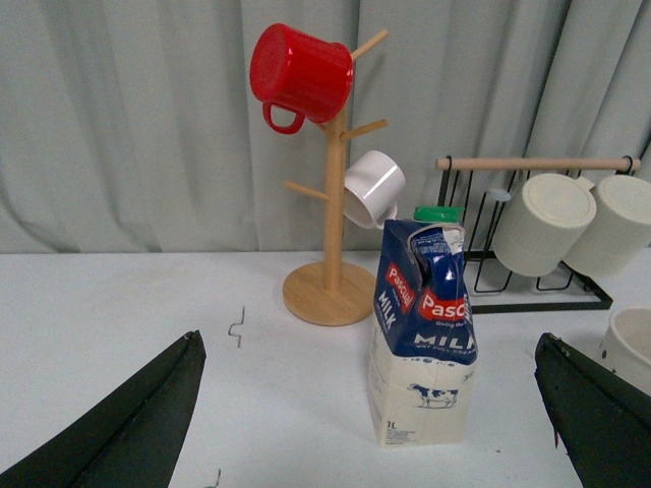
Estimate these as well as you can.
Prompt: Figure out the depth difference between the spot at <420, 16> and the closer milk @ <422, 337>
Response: Something like 14.7 cm.

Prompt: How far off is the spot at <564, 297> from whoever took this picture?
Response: Its depth is about 52.7 cm.

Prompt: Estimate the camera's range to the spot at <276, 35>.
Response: Roughly 33.2 cm.

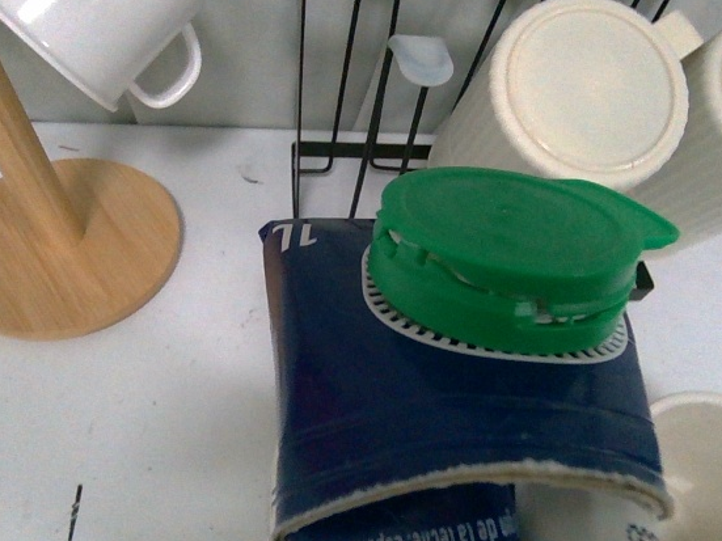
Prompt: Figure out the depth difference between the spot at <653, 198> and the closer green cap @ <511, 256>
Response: Something like 14.9 cm.

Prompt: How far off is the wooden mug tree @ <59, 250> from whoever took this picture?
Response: Its depth is about 28.2 cm.

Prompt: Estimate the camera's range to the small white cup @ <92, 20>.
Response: Roughly 19.8 cm.

